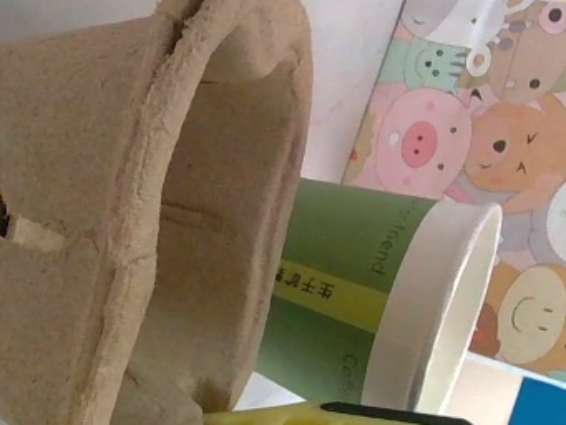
Operator: what is distance of the cup carrier at [141, 228] to the camera
Robot: approx. 8.0 centimeters
Operator: How far back from the lens is the spot at [510, 337]?
Robot: approx. 35.8 centimeters
Operator: how much further back is the spot at [316, 85] compared to the green paper coffee cup at [374, 302]
Robot: approx. 15.4 centimeters
Operator: What's the length of the vector from the green paper coffee cup at [374, 302] to the cup carrier at [141, 228]?
Robot: approx. 11.8 centimeters
Operator: Estimate the camera's range to the spot at [98, 341].
Robot: approx. 8.2 centimeters
Operator: what depth is the spot at [4, 117] at
Robot: approx. 9.9 centimeters
